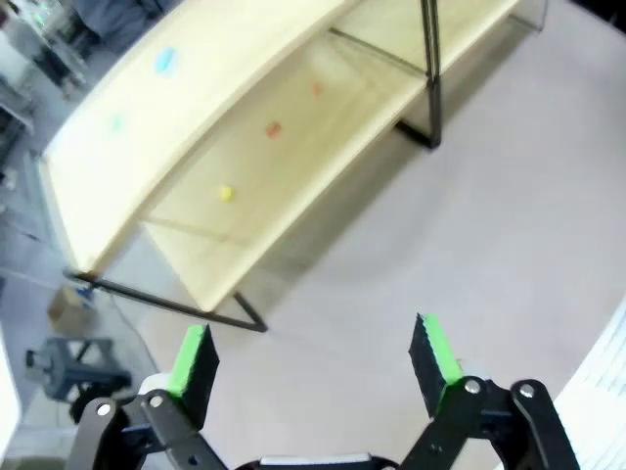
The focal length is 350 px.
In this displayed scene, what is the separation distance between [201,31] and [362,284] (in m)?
0.393

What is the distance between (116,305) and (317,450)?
1596 mm

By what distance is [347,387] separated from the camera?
18.74 inches

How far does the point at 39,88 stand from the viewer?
3.223 meters

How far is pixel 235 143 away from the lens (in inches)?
18.08

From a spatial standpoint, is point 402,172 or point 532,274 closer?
point 532,274

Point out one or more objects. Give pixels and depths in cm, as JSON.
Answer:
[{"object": "shelves", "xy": [244, 128], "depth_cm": 46.2}]

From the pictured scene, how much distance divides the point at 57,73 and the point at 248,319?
12.892 feet

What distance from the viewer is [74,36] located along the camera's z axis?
2.909 meters

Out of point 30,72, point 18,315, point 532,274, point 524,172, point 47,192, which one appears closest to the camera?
point 47,192

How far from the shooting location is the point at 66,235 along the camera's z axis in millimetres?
257

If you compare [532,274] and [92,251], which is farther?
[532,274]

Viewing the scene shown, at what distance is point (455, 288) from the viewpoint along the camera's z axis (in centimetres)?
47.2

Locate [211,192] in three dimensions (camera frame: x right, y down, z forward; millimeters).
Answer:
(-132, -62, 448)

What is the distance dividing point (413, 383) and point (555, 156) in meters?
0.423

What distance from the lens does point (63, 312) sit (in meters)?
1.636

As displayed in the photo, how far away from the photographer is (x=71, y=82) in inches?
113.44

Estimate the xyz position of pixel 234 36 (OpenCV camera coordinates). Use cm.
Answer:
(-6.5, -16.7, 25.4)
